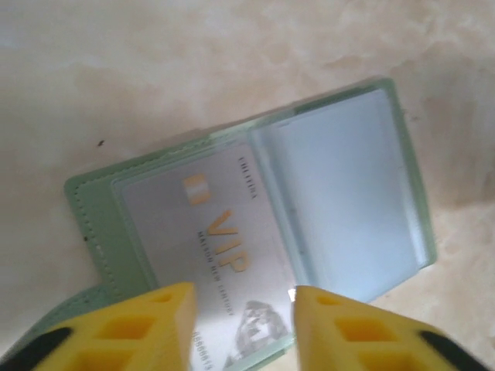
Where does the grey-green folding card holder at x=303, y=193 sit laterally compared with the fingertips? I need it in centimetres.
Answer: right 2.6
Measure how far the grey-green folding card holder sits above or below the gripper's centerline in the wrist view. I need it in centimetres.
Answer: up 1.0
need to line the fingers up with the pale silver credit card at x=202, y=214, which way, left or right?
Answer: left
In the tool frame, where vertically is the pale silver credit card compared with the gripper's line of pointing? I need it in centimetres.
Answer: up 0.9
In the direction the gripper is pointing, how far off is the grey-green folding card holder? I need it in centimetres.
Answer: 5.2
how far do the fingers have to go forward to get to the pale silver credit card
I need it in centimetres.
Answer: 3.6
